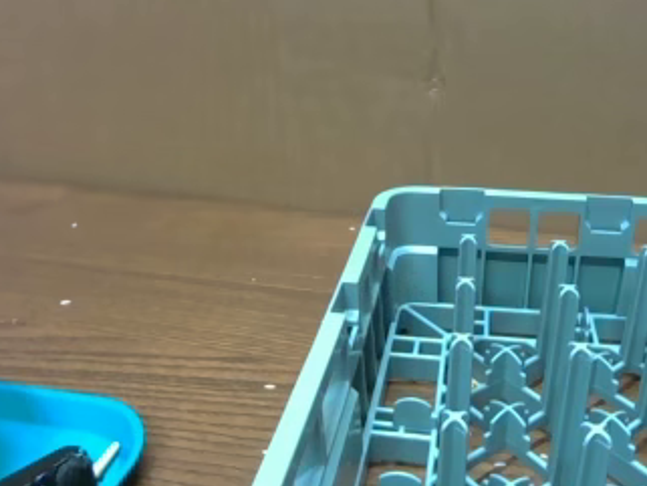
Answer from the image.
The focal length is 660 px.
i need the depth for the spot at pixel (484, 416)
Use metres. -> 0.356 metres
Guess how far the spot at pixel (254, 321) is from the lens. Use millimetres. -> 490 millimetres
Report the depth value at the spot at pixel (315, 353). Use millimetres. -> 269 millimetres
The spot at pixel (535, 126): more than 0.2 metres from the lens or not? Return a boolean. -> true
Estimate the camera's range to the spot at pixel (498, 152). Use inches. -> 23.0 inches
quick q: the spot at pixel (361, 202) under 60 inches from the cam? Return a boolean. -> true
